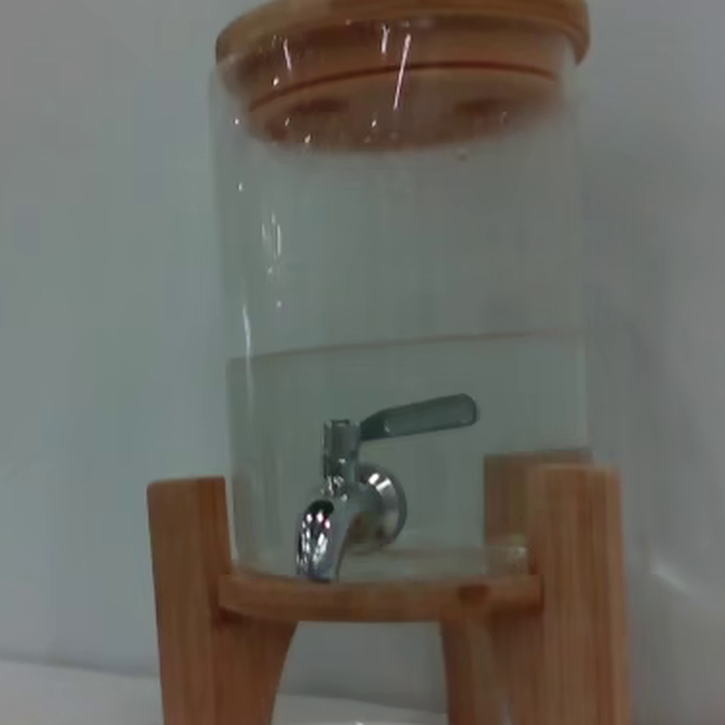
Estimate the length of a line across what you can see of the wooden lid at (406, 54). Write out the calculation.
Actual size: about 14.8 cm
Endpoints: (216, 54), (585, 54)
Size in pixels = 585 - 216 = 369 px
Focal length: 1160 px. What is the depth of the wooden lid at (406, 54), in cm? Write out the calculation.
Distance = focal length * actual size / size in pixels = 1160 * 14.8 / 369 = 46.5 cm
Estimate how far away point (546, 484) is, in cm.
42.4
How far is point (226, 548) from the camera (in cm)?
49.0
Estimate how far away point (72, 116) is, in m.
0.767
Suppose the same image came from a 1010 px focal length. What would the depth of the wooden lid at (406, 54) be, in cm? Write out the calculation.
Distance = focal length * actual size / size in pixels = 1010 * 14.8 / 369 = 40.5 cm
